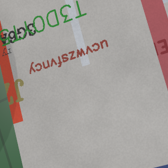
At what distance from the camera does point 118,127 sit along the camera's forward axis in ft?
0.41

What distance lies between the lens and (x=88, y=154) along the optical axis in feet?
0.42

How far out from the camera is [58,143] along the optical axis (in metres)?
0.14

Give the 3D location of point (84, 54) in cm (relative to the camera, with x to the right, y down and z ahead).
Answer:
(0.0, -1.4, 13.6)

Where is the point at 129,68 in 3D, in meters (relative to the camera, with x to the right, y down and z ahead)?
(0.020, -0.007, 0.128)

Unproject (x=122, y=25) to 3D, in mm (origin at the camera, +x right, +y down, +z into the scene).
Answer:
(18, -26, 131)

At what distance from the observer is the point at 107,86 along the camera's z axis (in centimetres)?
13.0

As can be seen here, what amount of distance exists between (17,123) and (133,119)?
0.188 feet

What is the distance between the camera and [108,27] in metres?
0.13

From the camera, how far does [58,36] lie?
0.463 feet

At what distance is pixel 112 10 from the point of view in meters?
0.13

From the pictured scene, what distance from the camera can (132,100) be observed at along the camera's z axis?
0.411 feet

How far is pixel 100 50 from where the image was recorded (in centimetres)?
13.3
